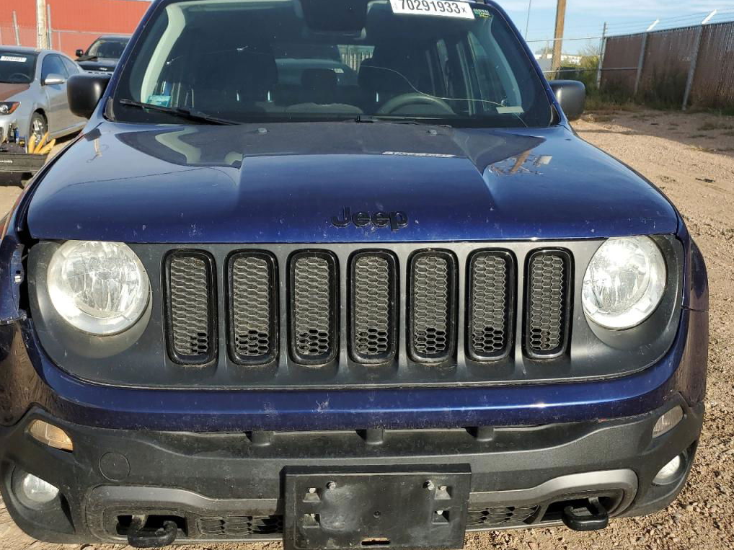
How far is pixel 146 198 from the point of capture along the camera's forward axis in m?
1.85

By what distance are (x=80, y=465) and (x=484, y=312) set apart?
3.47 ft

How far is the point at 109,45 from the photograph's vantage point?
16.9m

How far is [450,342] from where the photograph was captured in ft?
6.06

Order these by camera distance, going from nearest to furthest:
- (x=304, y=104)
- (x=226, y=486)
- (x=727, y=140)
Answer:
(x=226, y=486) < (x=304, y=104) < (x=727, y=140)

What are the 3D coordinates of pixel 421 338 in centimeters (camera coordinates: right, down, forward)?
(14, 16, 186)

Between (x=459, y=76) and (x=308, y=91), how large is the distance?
0.75 metres

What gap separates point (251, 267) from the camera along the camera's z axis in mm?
1792

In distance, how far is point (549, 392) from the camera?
5.91 ft

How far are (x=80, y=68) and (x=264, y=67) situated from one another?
10452 millimetres

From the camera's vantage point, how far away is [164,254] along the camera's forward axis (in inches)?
69.8

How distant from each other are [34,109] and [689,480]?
31.7 ft

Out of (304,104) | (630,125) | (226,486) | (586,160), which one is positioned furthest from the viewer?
(630,125)

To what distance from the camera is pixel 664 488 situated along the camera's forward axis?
2.04 metres

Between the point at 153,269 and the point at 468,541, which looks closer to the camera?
the point at 153,269

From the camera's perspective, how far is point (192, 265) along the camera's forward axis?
70.5 inches

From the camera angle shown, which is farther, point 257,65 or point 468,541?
point 257,65

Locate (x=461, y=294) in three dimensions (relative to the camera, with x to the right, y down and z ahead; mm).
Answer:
(234, 48, 1820)

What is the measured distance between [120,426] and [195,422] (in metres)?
0.18

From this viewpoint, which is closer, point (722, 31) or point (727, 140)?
point (727, 140)

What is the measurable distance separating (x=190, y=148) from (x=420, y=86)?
1.19 meters

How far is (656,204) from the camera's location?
77.1 inches

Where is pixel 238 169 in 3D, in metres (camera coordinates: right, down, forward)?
(-0.35, -0.29, 2.02)
